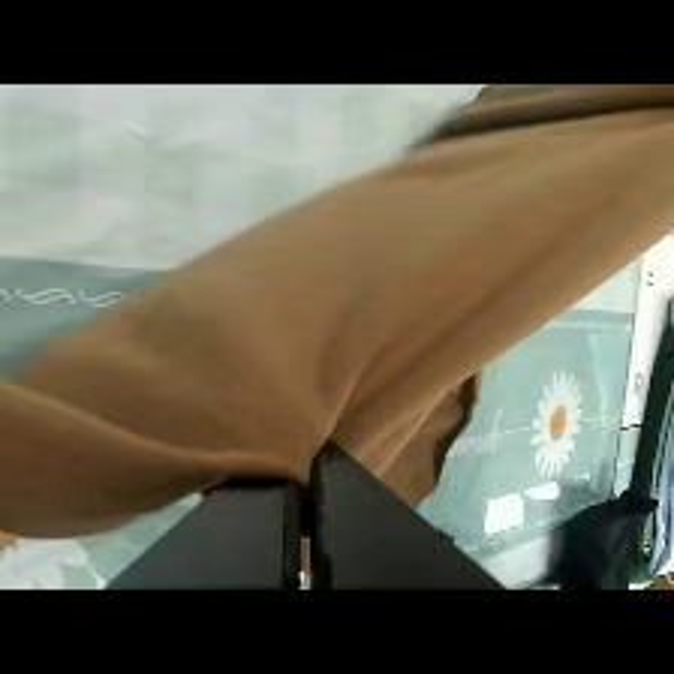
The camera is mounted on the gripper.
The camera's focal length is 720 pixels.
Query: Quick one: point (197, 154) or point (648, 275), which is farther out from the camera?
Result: Point (648, 275).
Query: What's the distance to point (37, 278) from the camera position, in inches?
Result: 14.8 inches.
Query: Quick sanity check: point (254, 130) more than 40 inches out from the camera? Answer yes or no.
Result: No.
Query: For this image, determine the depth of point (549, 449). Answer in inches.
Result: 31.6 inches.
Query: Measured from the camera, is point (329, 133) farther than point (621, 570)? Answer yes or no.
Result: No.
